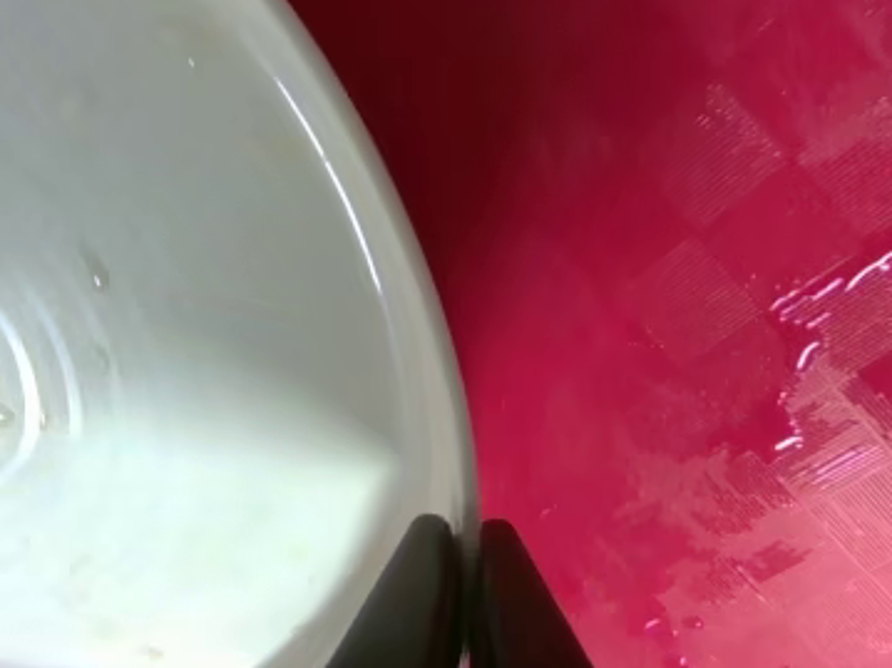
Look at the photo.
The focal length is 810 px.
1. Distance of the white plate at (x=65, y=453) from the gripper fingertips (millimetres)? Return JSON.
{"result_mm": 60}
